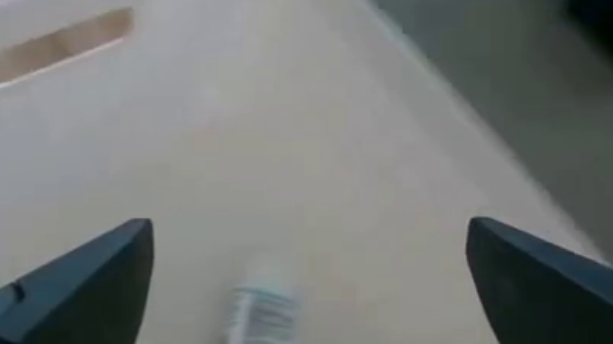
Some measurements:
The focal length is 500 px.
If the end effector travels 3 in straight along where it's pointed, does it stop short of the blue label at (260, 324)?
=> Yes
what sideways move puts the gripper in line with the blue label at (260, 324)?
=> 25 mm to the left or so.
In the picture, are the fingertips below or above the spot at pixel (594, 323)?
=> In the picture, the fingertips are above the spot at pixel (594, 323).
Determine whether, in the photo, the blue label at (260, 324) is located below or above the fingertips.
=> The blue label at (260, 324) appears below the fingertips in the photo.
